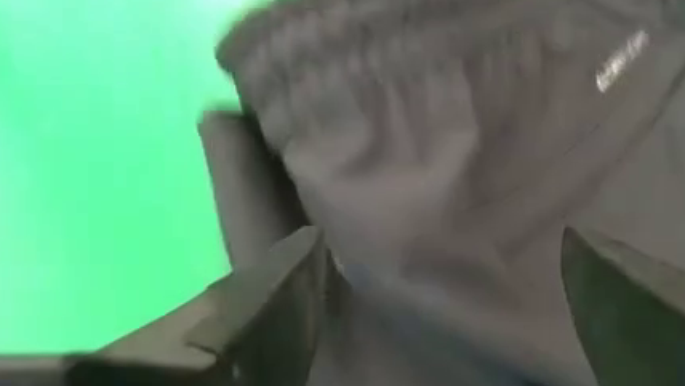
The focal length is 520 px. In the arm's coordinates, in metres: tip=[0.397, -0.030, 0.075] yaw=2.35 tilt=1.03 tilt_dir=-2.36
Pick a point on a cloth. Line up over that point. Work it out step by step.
Cloth: pixel (546, 96)
Where the gripper would land: (429, 381)
Gap right in the image ≈ 0.066 m
Gap up in the image ≈ 0.140 m
Image right, in the arm's axes = (cos(yaw), sin(yaw)) = (cos(2.35), sin(2.35)) = (-0.703, 0.711)
Image up, in the arm's axes = (-sin(yaw), cos(yaw)) = (-0.711, -0.703)
Move = gap right × image right + gap up × image up = 0.066 × (-0.703, 0.711) + 0.140 × (-0.711, -0.703) = (-0.146, -0.051) m
Goal = tip + move = (0.397, -0.030) + (-0.146, -0.051) = (0.251, -0.081) m
Distance to move = √((-0.146)² + (-0.051)²) = 0.155 m
Lined up before the move (within 0.02 m)? 0.155 ≥ 0.02, so no
